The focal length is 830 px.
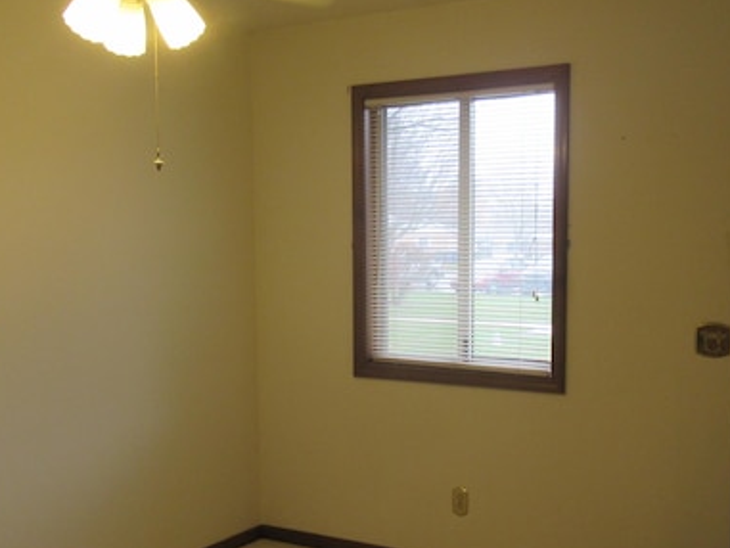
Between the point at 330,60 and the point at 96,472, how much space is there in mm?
2126

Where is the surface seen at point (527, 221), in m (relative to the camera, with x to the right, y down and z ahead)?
(0.70, -0.22, 3.52)

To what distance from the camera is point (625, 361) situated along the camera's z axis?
3296mm

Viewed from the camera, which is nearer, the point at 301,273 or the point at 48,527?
the point at 48,527

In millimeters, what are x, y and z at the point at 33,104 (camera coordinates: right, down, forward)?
(-1223, -622, 3182)

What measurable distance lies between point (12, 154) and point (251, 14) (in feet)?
4.25

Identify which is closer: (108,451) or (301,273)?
(108,451)

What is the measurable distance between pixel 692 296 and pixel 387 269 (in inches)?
54.9

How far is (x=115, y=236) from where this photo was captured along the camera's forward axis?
349cm

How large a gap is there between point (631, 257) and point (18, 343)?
2373 mm

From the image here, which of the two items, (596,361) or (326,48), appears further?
(326,48)

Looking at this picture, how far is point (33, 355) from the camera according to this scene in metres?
3.16

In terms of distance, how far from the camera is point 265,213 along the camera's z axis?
422 cm

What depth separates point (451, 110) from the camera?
371 centimetres

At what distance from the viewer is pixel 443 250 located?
3.75m

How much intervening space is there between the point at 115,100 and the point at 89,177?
1.15ft

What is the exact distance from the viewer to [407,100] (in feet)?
12.5

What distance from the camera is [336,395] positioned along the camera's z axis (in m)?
4.03

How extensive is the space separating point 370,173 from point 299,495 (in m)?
1.65

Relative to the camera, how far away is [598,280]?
3.35 m

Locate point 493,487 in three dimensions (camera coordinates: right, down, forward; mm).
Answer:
(570, 949, 3599)
